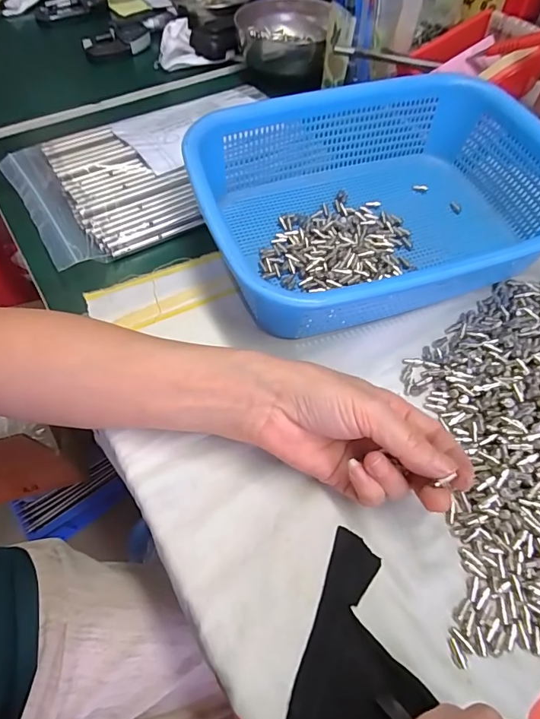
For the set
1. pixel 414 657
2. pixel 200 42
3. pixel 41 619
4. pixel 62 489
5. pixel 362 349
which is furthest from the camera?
pixel 62 489

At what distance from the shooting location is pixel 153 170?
39.9 centimetres

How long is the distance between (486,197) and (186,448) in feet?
1.163

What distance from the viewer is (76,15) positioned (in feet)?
2.078

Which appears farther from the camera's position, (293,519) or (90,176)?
(90,176)

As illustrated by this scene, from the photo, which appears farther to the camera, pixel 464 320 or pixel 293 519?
pixel 464 320

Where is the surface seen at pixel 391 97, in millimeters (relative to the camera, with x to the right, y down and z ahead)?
(106, -231, 386)

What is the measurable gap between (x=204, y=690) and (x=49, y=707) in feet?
0.477

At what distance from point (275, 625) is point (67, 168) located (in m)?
0.411

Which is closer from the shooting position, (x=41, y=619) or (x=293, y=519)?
(x=293, y=519)

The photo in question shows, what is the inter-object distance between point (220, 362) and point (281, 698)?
0.561 feet

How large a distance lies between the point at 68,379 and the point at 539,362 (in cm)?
30.7

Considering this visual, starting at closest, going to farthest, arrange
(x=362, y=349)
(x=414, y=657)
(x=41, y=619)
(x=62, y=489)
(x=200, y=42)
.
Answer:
(x=414, y=657) → (x=362, y=349) → (x=41, y=619) → (x=200, y=42) → (x=62, y=489)

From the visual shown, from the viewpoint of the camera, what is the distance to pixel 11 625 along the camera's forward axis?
0.350m

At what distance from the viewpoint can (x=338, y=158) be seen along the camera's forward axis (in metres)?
0.411

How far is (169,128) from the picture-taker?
43.4cm

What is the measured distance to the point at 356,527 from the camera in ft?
0.814

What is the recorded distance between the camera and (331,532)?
9.69 inches

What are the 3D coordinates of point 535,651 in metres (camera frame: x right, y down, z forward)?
(0.135, 0.149, 0.217)

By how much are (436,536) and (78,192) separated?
0.396m

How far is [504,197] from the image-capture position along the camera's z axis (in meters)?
0.392

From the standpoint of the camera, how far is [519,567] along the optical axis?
0.779 ft

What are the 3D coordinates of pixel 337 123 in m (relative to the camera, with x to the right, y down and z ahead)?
(0.058, -0.208, 0.383)
